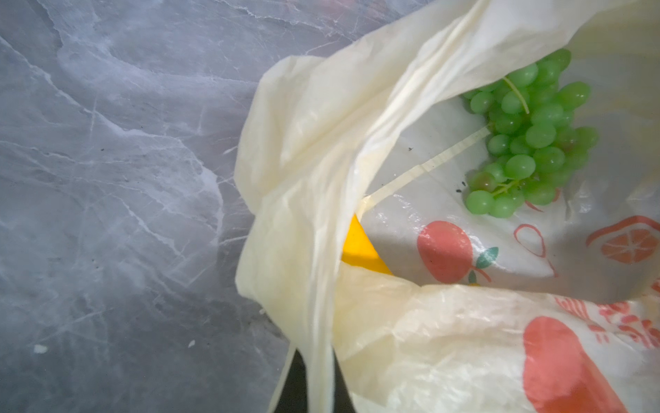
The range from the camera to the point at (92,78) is 16.0 cm.
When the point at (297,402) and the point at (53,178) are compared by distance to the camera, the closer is the point at (297,402).
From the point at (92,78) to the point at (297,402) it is 23.4 cm.
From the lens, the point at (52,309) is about 11.3 cm away.
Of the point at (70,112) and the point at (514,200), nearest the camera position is the point at (70,112).
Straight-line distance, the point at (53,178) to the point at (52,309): 7.3 cm.
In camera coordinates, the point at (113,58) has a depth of 17.0 cm.
